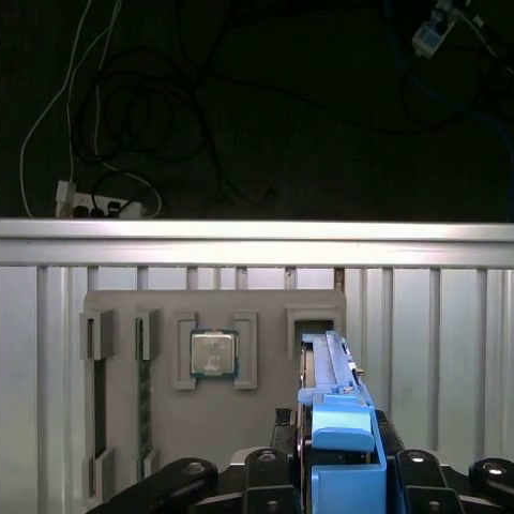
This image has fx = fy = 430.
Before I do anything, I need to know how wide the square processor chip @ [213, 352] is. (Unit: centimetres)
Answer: About 3.6 centimetres
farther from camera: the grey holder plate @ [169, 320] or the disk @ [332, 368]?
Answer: The grey holder plate
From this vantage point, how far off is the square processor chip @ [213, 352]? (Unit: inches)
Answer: About 12.7 inches
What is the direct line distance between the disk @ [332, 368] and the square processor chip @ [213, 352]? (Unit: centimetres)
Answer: About 16.0 centimetres
